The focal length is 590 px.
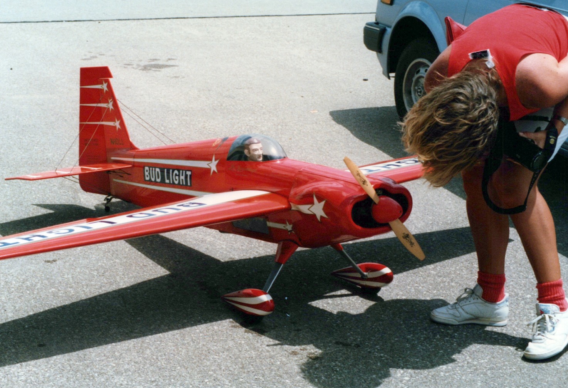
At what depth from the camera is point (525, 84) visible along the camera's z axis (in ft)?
8.33

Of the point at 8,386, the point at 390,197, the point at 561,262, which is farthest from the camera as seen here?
the point at 561,262

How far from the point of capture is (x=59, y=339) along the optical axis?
10.3ft

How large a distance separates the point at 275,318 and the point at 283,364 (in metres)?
0.45

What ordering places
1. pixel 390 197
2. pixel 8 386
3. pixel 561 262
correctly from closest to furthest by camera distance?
pixel 8 386
pixel 390 197
pixel 561 262

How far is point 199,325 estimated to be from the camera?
10.8ft

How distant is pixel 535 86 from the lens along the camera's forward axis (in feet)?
8.27

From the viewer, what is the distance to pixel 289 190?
11.7 feet

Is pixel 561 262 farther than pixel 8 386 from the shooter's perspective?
Yes

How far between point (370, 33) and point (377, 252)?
332cm

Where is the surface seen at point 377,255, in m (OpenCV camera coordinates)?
(0.66, 0.43, 4.17)

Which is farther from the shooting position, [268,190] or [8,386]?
[268,190]

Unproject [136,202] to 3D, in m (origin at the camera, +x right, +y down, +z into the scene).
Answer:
(-1.13, 0.07, 4.54)

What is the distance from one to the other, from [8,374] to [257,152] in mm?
1873

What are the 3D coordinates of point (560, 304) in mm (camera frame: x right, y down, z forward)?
(1406, 562, 3004)

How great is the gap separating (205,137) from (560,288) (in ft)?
13.2

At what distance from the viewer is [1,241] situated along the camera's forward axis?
312 cm

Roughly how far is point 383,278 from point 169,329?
4.27 ft

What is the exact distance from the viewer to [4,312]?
3.34m

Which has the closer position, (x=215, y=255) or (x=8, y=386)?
(x=8, y=386)

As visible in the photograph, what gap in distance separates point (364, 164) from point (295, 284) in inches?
84.4

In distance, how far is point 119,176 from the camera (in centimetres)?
457

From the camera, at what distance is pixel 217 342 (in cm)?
315
